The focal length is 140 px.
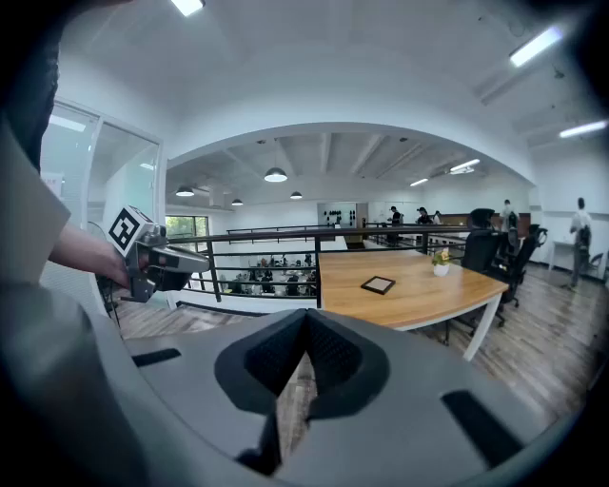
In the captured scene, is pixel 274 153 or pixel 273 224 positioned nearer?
pixel 274 153

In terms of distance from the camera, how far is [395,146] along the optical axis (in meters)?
3.541

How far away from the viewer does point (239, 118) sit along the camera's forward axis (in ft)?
4.285

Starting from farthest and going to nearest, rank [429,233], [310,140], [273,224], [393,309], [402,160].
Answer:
[273,224], [402,160], [310,140], [429,233], [393,309]

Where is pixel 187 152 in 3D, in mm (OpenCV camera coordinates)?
(-1568, -1163, 1398)

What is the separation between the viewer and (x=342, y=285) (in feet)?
2.144

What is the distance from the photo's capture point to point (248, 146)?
137.04 inches

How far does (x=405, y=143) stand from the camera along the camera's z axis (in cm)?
325.9

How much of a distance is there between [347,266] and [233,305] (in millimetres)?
1539

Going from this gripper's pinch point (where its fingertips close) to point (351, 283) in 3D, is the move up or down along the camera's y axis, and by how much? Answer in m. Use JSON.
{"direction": "down", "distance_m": 0.160}

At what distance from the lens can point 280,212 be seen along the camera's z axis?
602.9 centimetres

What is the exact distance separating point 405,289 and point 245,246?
6.703 m

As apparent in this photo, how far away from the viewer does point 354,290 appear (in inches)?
23.44

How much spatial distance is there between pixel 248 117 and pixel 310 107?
0.720 metres

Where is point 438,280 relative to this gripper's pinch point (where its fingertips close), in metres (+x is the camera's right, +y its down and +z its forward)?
(0.694, 0.155, 0.473)

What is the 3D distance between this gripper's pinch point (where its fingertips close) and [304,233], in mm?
1360

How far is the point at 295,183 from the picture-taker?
19.069 ft

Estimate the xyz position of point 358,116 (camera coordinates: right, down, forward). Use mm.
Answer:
(563, -1349, 1224)

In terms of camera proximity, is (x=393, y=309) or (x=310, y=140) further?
(x=310, y=140)

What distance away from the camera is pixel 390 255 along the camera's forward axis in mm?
1151

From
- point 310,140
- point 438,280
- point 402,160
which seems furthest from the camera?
point 402,160

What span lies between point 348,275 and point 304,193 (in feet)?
18.172

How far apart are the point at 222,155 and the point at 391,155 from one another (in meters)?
5.475

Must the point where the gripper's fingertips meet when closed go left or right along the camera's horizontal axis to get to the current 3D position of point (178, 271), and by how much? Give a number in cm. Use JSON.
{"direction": "left", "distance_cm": 20.4}

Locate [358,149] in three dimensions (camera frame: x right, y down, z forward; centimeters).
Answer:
(170.5, -299.0, 412.7)

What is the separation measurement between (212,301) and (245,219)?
4.894 m

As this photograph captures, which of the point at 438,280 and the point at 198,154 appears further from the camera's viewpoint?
the point at 198,154
